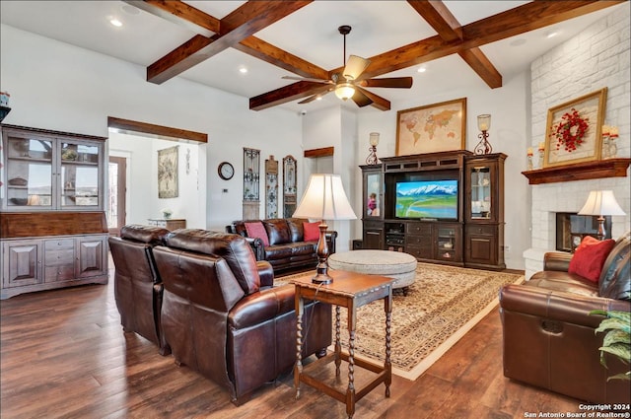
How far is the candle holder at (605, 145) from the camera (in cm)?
382.2
